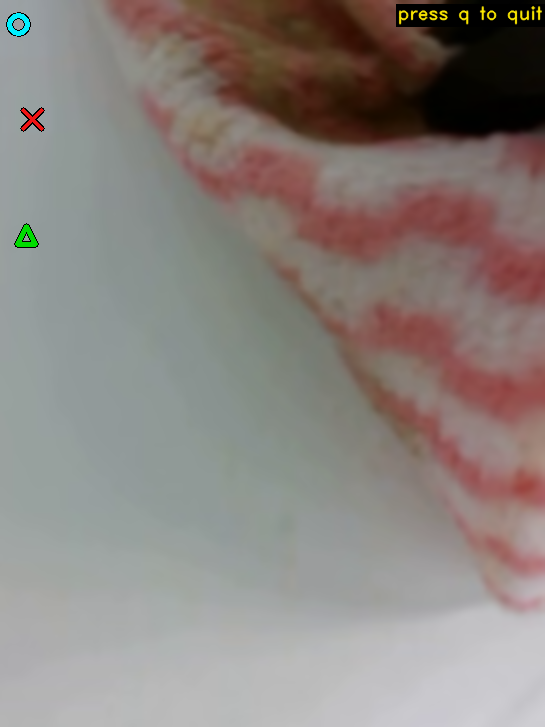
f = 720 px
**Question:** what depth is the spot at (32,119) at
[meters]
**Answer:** Roughly 0.162 metres

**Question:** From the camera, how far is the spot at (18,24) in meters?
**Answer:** Roughly 0.162 metres

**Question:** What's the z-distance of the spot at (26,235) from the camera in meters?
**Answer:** Roughly 0.163 metres

